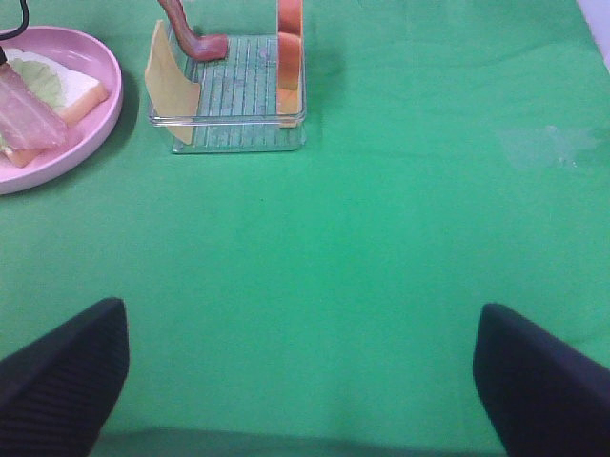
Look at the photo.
[request] does the tool need to go right to center on the cheese seen at (170, 86)
True or false?
[reply] false
[request] Is the cheese seen at (170, 86) beyond where the jaws end up after a 230mm advance along their pointing direction? True or false?
[reply] true
[request] Up or down in the image to point at the cheese seen at (170, 86)? Use a full sentence.
[reply] To aim directly at the cheese seen at (170, 86), the end effector must shift, in its own camera frame, up.
